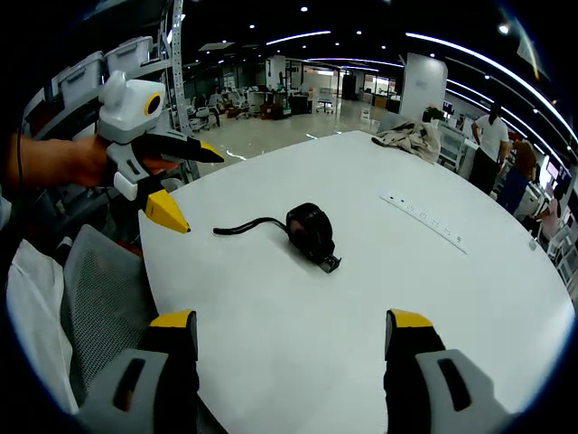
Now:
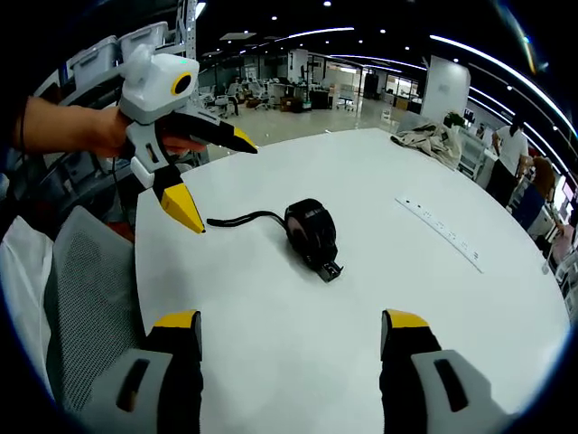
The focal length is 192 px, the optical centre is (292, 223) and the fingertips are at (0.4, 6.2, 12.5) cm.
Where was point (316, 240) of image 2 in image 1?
[316, 235]
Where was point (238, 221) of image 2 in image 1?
[243, 228]
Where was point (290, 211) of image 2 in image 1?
[291, 214]
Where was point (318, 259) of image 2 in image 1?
[319, 253]
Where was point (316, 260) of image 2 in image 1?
[317, 255]
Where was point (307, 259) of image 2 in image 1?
[309, 254]
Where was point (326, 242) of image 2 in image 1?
[325, 239]
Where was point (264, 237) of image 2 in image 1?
[267, 240]
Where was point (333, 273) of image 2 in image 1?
[333, 264]
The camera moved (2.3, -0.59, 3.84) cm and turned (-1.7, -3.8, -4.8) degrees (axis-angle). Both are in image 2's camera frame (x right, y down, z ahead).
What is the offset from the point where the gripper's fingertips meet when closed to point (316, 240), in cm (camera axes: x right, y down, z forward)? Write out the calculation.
Same point in image 1: (316, 235)
Lens distortion: small
Corrected for the turn = (316, 235) rotated by (1.7, 3.8, 4.8) degrees = (328, 232)
Shift in x = 328 - 316 = 12 px
Pixels from centre = 328 - 292 = 36 px
Depth = (focal length × move right - pixels from centre × move ahead) / shift = (192 × 2.3 - 36 × 3.84) / 12 = (441.6 - 138.24) / 12 = 303.36 / 12 = 25.3 cm
Right of the camera = (x - centre x) × depth / focal length = (316 - 292) × 25.3 / 192 = 3.2 cm
Down from the camera = (y - centre y) × depth / focal length = (240 - 223) × 25.3 / 192 = 2.2 cm
From the fingertips = (right, down, depth) - fingertips = (3.2, 2.2, 25.3) - (0.4, 6.2, 12.5) = (2.8, -4.0, 12.8) cm
Between the fingers? no
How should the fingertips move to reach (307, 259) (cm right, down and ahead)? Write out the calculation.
Same point in image 1: (309, 254)
Lens distortion: small
Corrected for the turn = (309, 254) rotated by (1.7, 3.8, 4.8) degrees = (319, 250)
Shift in x = 319 - 307 = 12 px
Pixels from centre = 319 - 292 = 27 px
Depth = (focal length × move right - pixels from centre × move ahead) / shift = (192 × 2.3 - 27 × 3.84) / 12 = (441.6 - 103.68) / 12 = 337.92 / 12 = 28.2 cm
Right of the camera = (x - centre x) × depth / focal length = (307 - 292) × 28.2 / 192 = 2.2 cm
Down from the camera = (y - centre y) × depth / focal length = (259 - 223) × 28.2 / 192 = 5.3 cm
From the fingertips = (right, down, depth) - fingertips = (2.2, 5.3, 28.2) - (0.4, 6.2, 12.5) = (1.8, -0.9, 15.7) cm
Between the fingers? no
